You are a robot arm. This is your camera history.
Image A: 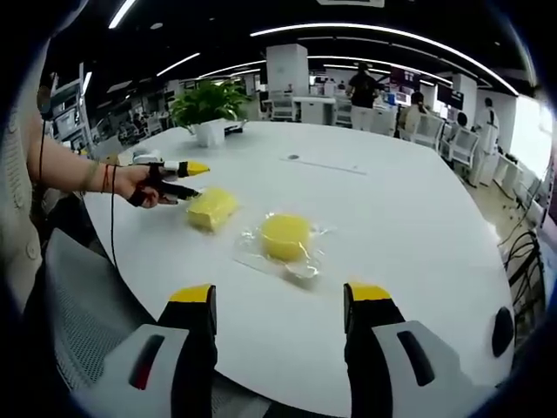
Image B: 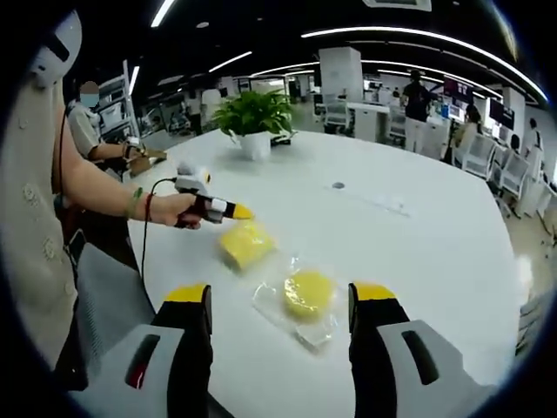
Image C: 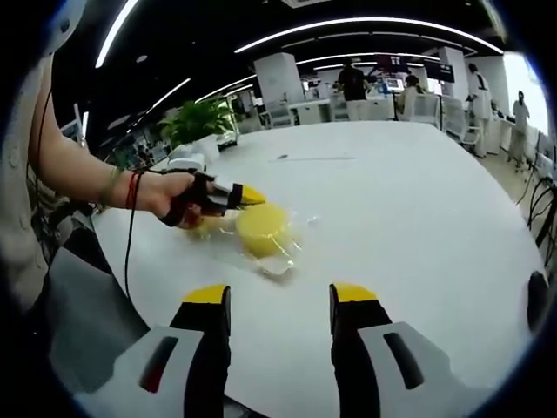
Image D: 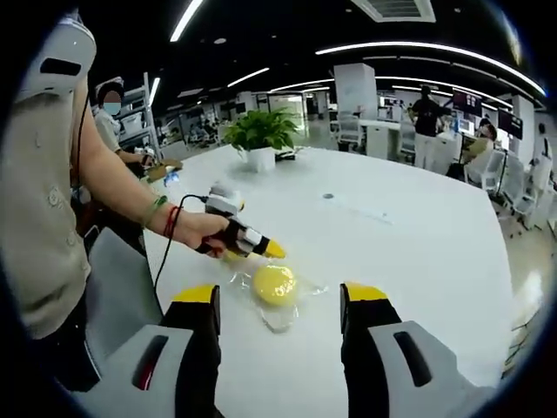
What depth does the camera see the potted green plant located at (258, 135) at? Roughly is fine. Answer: Around 83 cm
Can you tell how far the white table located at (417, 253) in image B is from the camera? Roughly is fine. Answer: Around 31 cm
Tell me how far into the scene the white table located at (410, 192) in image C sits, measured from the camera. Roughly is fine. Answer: Around 30 cm
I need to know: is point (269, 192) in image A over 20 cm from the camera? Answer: Yes
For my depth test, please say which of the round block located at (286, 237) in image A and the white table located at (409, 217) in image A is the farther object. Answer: The white table
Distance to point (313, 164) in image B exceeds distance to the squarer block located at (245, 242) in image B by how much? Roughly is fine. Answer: Around 37 cm
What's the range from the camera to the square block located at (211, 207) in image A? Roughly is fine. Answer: Around 35 cm
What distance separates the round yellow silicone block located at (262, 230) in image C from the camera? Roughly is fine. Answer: Around 26 cm
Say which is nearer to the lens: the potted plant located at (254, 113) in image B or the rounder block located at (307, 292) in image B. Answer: The rounder block
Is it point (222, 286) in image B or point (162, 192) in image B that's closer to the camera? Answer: Point (222, 286) in image B
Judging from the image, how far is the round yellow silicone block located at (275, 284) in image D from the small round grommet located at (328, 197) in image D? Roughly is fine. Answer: Around 41 cm
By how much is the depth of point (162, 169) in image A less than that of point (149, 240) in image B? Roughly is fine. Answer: 13 cm
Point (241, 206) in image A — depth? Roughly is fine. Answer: Around 42 cm
